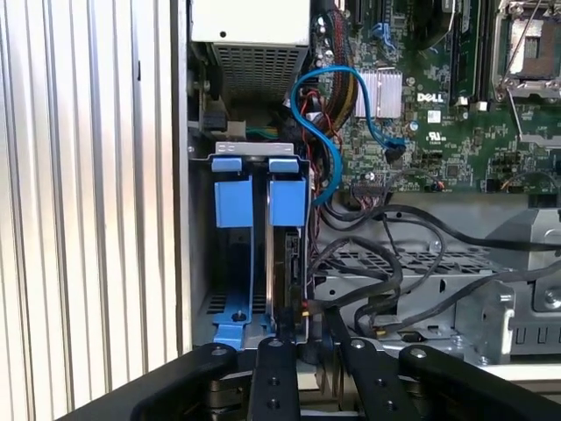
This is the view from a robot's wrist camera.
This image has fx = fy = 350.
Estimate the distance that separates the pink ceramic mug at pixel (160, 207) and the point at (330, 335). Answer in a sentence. I don't see the pink ceramic mug anywhere in the frame.
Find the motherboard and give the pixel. (456, 145)
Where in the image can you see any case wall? (181, 220)
